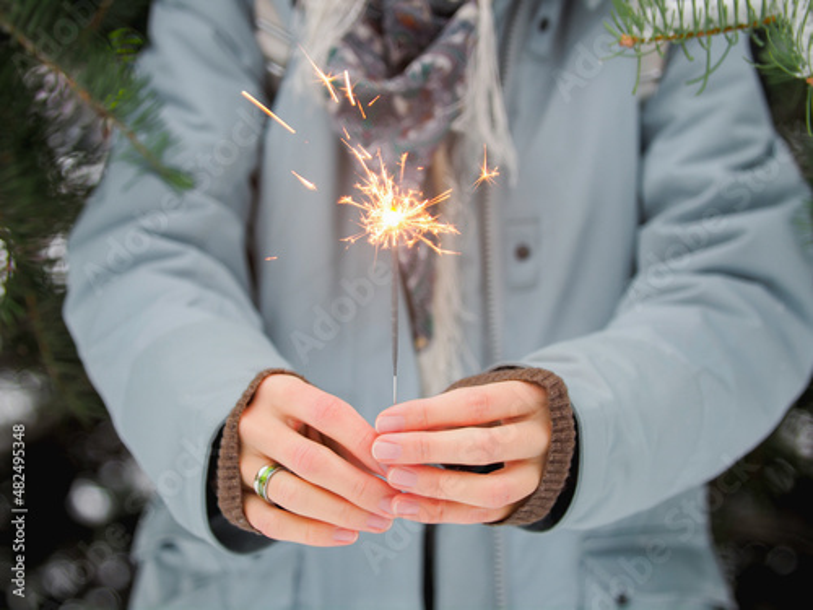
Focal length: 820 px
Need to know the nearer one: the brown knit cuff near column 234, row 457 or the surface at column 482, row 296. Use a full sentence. Comparing the brown knit cuff near column 234, row 457 and the surface at column 482, row 296, the smaller distance from the camera belongs to the brown knit cuff near column 234, row 457.
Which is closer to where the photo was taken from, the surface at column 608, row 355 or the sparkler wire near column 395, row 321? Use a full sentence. Comparing how far the surface at column 608, row 355 and the sparkler wire near column 395, row 321 are from the camera, the nearer is the sparkler wire near column 395, row 321.
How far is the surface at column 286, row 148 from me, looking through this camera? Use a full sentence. The surface at column 286, row 148 appears at a camera distance of 58.8 centimeters.
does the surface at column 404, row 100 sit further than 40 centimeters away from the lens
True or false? True
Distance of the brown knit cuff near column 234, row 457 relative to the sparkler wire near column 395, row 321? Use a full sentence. The sparkler wire near column 395, row 321 and the brown knit cuff near column 234, row 457 sit about 11.0 centimeters from each other.
